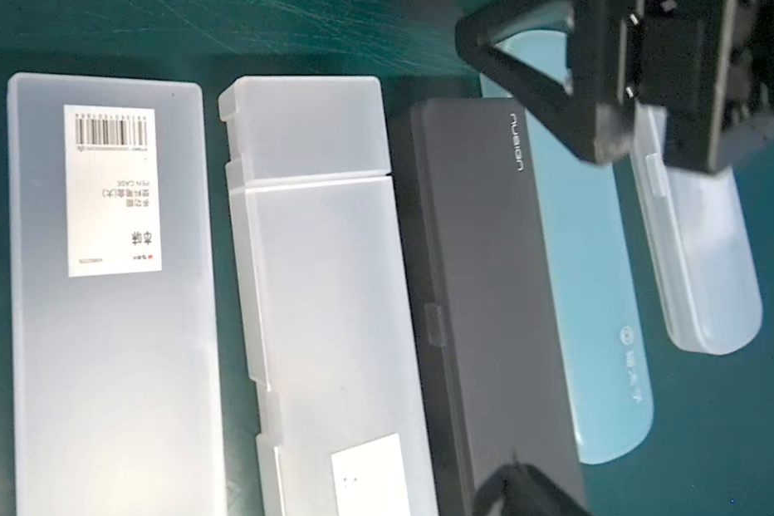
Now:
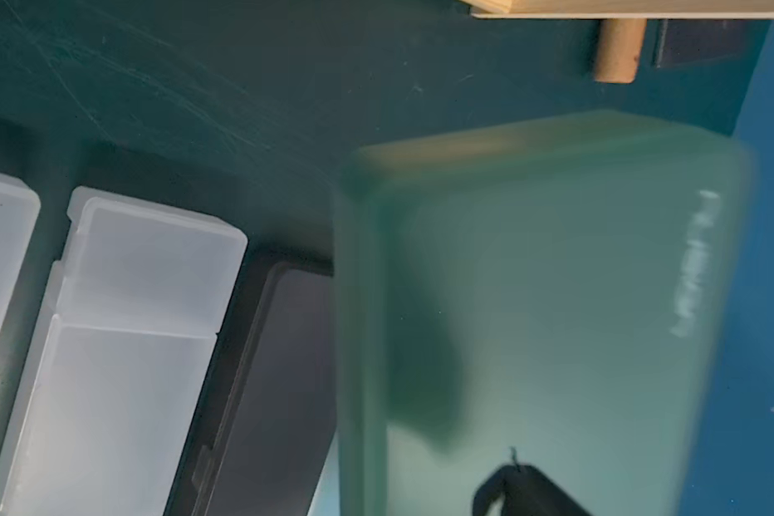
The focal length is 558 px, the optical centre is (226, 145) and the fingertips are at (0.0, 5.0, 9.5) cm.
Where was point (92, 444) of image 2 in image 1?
[325, 305]
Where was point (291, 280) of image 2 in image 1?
[435, 109]
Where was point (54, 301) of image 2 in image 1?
[239, 183]
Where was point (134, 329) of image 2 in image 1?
[317, 183]
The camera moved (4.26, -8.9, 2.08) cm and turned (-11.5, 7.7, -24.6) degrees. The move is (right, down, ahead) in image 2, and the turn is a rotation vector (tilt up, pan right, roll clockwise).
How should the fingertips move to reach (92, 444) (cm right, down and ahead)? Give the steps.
In image 1: (325, 305)
Lens distortion: small
Corrected for the turn = (325, 305) rotated by (11.5, -7.7, 24.6) degrees = (200, 201)
Disparity in y = 201 − 444 = -243 px
Pixels from centre = 201 − 145 = 56 px
Depth = (focal length × move down − pixels from centre × move ahead) ÷ disparity = (558 × (-8.9) − 56 × 2.08) ÷ (-243) = (-4966.2 − 116.48) ÷ (-243) = -5082.68 ÷ (-243) = 20.9 cm
Right of the camera ≈ -5.0 cm
Down from the camera ≈ 10.5 cm
From the fingertips = (right, down, depth) − fingertips = (-5.0, 10.5, 20.9) − (0.0, 5.0, 9.5) = (-5.0, 5.5, 11.4) cm
Between the fingers? no
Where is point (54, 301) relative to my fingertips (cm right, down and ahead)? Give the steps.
In image 1: (239, 183)
Lens distortion: small
Corrected for the turn = (239, 183) rotated by (11.5, -7.7, 24.6) degrees = (172, 60)
Disparity in y = 60 − 301 = -241 px
Pixels from centre = 60 − 145 = -85 px
Depth = (focal length × move down − pixels from centre × move ahead) ÷ disparity = (558 × (-8.9) − (-85) × 2.08) ÷ (-241) = (-4966.2 − (-176.8)) ÷ (-241) = -4789.4 ÷ (-241) = 19.9 cm
Right of the camera ≈ -6.1 cm
Down from the camera ≈ 5.2 cm
From the fingertips = (right, down, depth) − fingertips = (-6.1, 5.2, 19.9) − (0.0, 5.0, 9.5) = (-6.1, 0.2, 10.4) cm
Between the fingers? no
